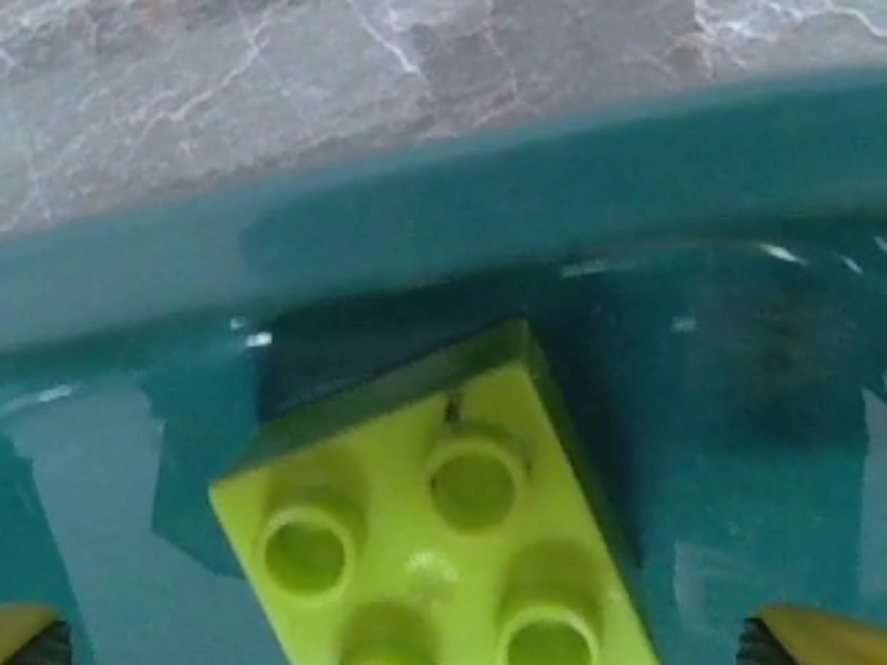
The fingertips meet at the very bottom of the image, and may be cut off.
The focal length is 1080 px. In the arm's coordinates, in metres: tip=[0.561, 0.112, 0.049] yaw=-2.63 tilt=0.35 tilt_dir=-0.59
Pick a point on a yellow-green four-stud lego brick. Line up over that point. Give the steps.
Yellow-green four-stud lego brick: at (429, 548)
Spot straight below the gripper: (407, 640)
Gap right in the picture ≈ 0.002 m
Gap up in the picture ≈ 0.008 m
Picture right, in the arm's axes = (cos(yaw), sin(yaw)) = (cos(-2.63), sin(-2.63)) = (-0.872, -0.490)
Picture up, in the arm's axes = (-sin(yaw), cos(yaw)) = (0.490, -0.872)
Move = gap right × picture right + gap up × picture up = 0.002 × (-0.872, -0.490) + 0.008 × (0.490, -0.872) = (0.002, -0.008) m
Target = tip + move = (0.561, 0.112) + (0.002, -0.008) = (0.563, 0.104) m
Length of the move = √(0.002² + (-0.008)²) = 0.008 m
Lined up before moving (within 0.02 m)? 0.008 < 0.02, so yes
